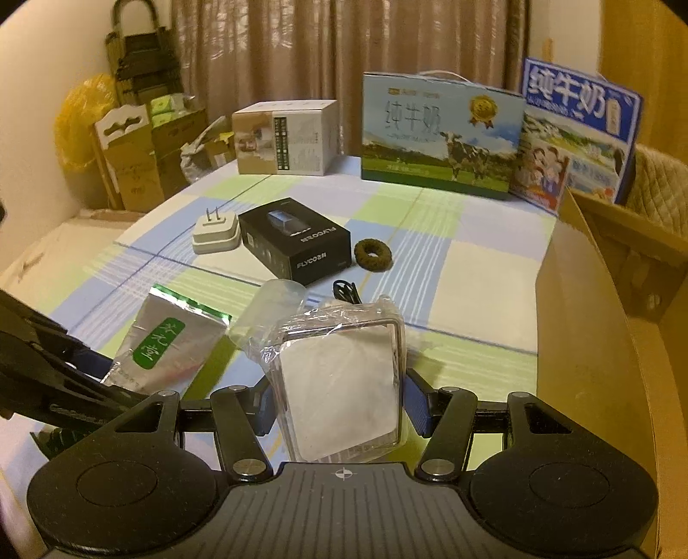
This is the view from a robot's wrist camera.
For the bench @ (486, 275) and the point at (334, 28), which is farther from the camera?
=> The point at (334, 28)
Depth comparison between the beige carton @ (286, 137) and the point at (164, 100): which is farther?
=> The point at (164, 100)
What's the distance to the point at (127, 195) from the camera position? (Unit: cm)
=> 106.9 centimetres
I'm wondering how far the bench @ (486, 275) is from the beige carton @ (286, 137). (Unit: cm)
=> 42.4 centimetres
